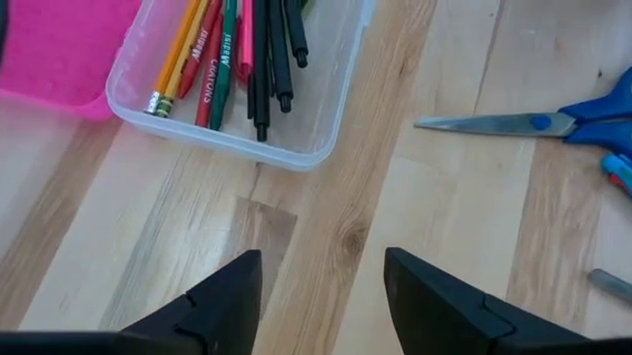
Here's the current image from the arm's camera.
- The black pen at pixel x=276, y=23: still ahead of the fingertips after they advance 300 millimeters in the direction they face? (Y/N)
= N
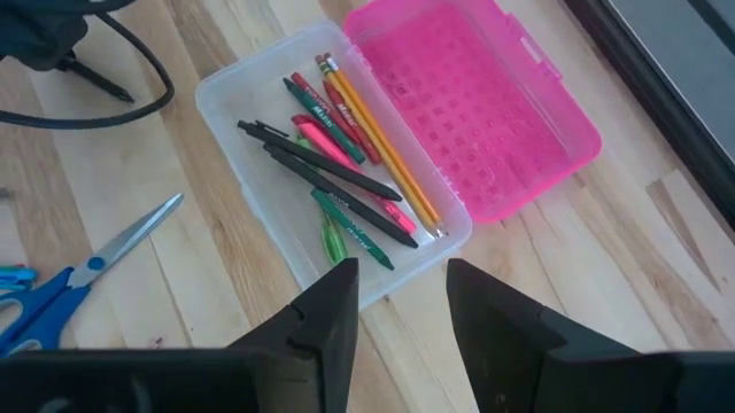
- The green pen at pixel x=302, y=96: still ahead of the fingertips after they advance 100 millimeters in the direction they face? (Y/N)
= Y
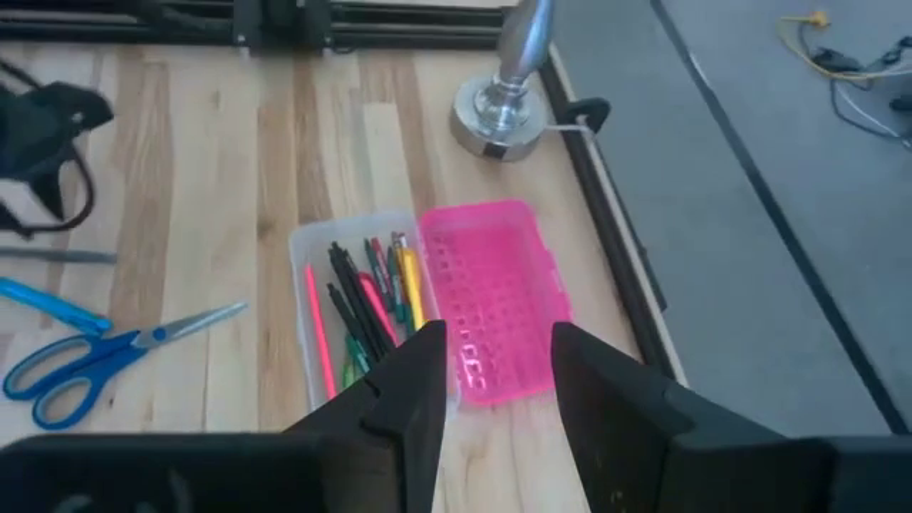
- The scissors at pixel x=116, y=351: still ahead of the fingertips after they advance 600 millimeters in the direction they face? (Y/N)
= N
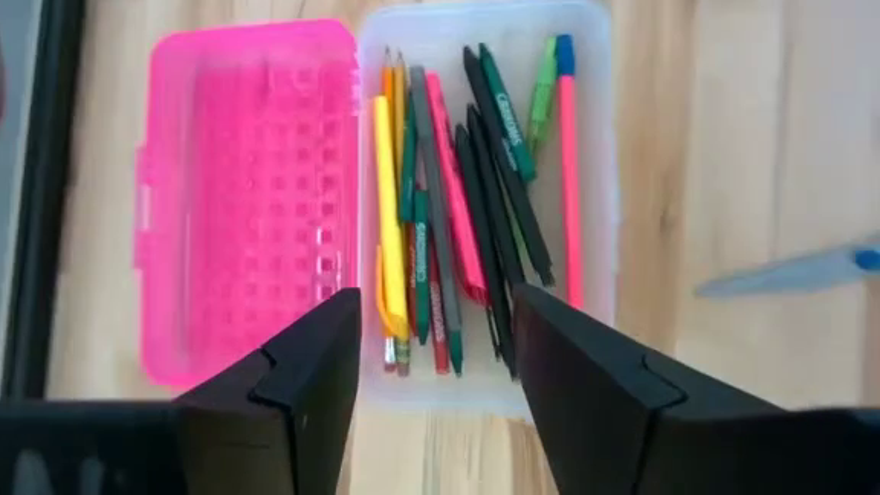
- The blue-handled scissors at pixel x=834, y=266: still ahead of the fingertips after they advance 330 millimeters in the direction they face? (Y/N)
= N
